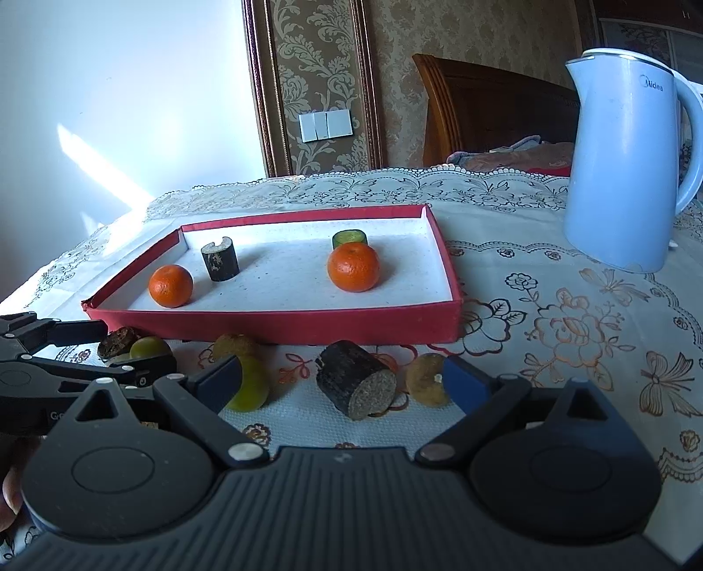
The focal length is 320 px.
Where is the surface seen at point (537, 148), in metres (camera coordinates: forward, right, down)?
(1.160, 0.854, -0.563)

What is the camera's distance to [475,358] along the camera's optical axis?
18.9 centimetres

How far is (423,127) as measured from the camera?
1181mm

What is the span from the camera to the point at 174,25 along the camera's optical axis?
646 mm

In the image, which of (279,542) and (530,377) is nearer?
(279,542)

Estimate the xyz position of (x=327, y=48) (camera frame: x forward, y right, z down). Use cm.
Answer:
(84.1, -4.3, -71.8)

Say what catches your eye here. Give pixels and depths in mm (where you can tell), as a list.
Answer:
- tan fruit (426,384): 156 mm
- red tray (281,327): 210 mm
- light blue kettle (628,163)
- lace tablecloth (571,334)
- green citrus (251,387): 167 mm

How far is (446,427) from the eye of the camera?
15.1 centimetres

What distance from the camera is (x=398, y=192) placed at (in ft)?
1.695

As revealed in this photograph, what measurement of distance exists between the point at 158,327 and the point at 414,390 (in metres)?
0.195

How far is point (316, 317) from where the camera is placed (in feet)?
0.658

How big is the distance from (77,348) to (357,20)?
1.138m

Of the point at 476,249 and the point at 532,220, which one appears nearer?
the point at 476,249

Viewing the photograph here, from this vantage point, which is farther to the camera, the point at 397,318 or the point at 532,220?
the point at 532,220

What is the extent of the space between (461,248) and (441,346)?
14.5 cm

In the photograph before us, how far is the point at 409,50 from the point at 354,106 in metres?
0.380

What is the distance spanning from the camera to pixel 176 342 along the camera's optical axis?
0.236m

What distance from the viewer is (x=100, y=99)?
65.1 centimetres
